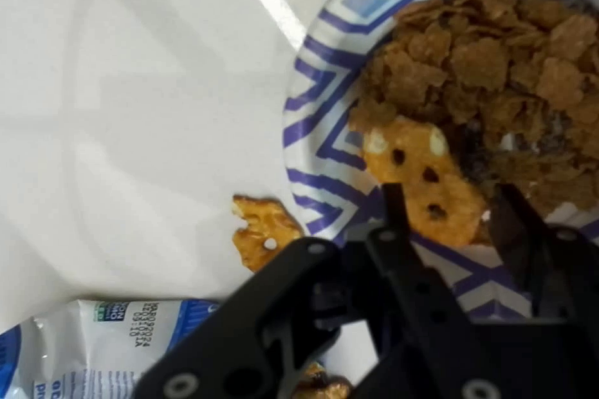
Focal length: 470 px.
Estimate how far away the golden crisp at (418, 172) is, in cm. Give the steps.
Real span ≈ 5.2 cm
Opposite edges: (386, 122), (466, 247)
Apparent span = √((466 − 386)² + (247 − 122)²) = 148 px
Depth = focal length × real span ÷ apparent span = 470 × 5.2 ÷ 148 = 16.5 cm
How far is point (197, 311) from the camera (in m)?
0.230
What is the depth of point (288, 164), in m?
0.166
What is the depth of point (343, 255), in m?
0.124
